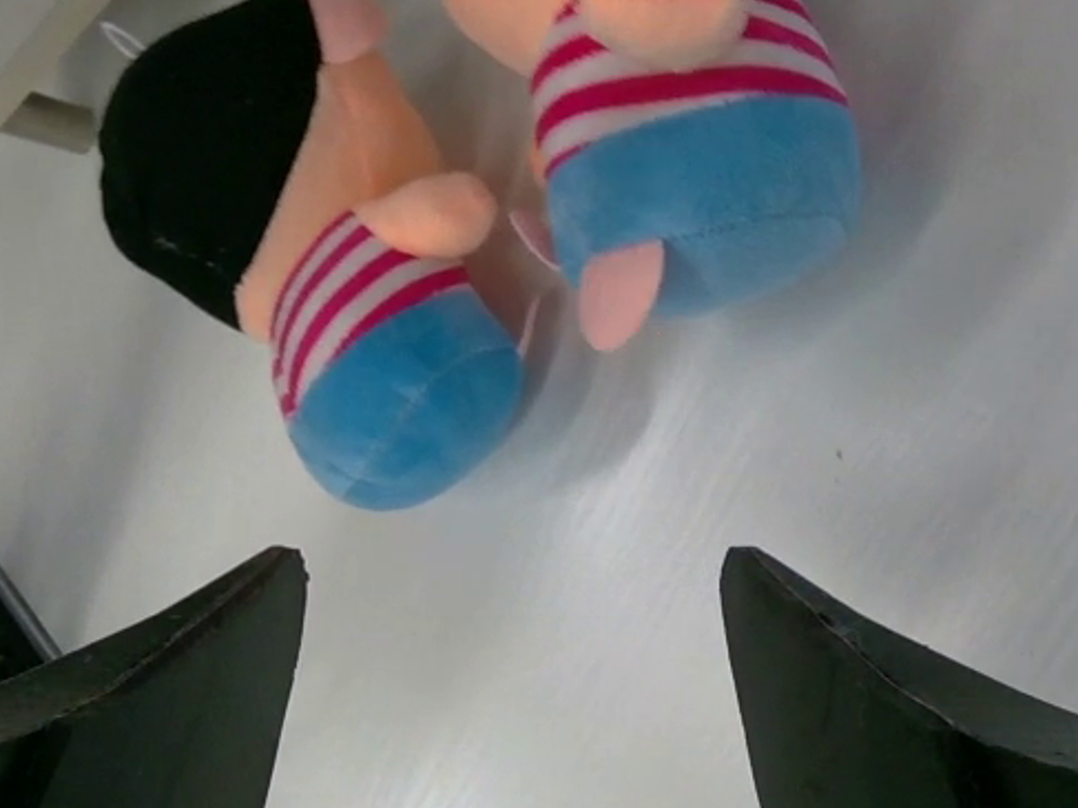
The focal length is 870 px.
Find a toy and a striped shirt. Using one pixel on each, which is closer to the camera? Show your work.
Toy: pixel (275, 182), depth ~ 25.4 cm
Striped shirt: pixel (594, 94), depth ~ 18.6 cm
Comparison: 18.6 < 25.4
Answer: striped shirt
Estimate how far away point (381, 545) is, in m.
0.339
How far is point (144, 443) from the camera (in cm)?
43.3
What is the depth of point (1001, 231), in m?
0.217
